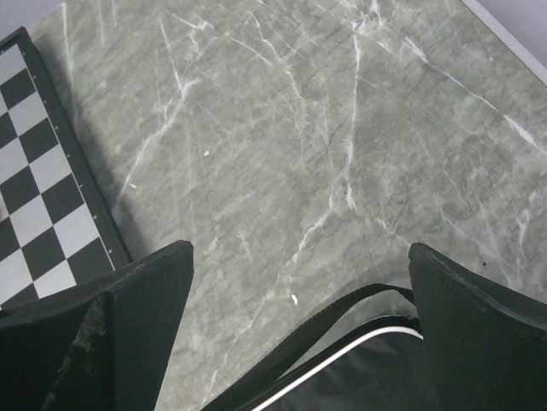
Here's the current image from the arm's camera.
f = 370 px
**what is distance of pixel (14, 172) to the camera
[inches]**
About 14.8 inches.

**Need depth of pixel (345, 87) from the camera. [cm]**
Roughly 32.2 centimetres.

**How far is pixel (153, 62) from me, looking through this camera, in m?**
Looks like 0.390 metres.

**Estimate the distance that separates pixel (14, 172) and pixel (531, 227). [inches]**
They're about 17.8 inches apart.

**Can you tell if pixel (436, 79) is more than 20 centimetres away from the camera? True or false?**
True

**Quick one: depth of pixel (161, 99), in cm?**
Roughly 37.6 centimetres.

